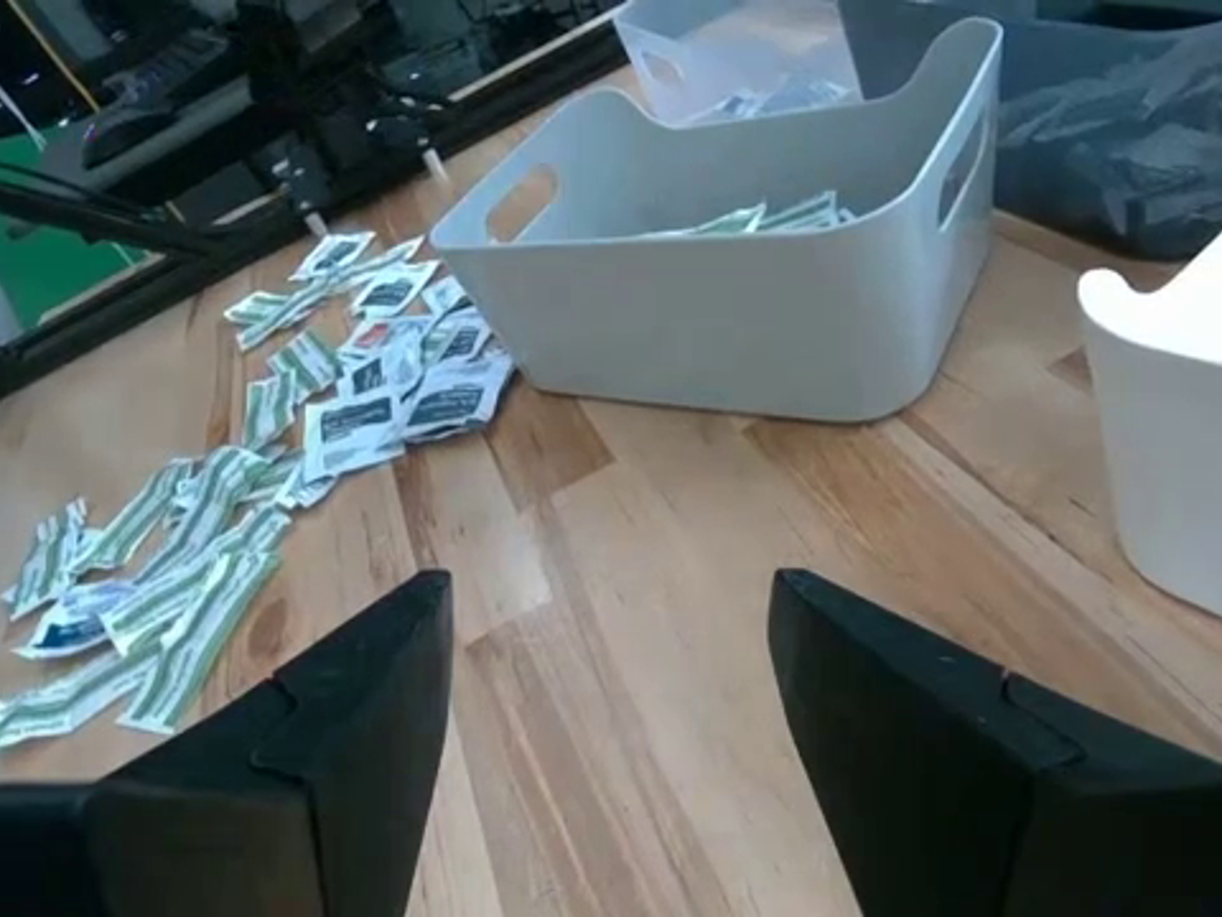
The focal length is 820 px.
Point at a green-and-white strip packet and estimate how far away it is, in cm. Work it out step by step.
Pixel: (108, 551)
Edges: (92, 568), (194, 462)
Size in the image = √((194 - 92)² + (568 - 462)²) = 147 px
Physical size ≈ 7.6 cm
Distance = focal length · physical size / size in the image = 820 · 7.6 / 147 = 42.4 cm
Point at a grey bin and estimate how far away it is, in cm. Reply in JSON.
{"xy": [1159, 118], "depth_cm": 26.9}
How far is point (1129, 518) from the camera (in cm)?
19.8
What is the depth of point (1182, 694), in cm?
18.6
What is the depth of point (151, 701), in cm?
31.9
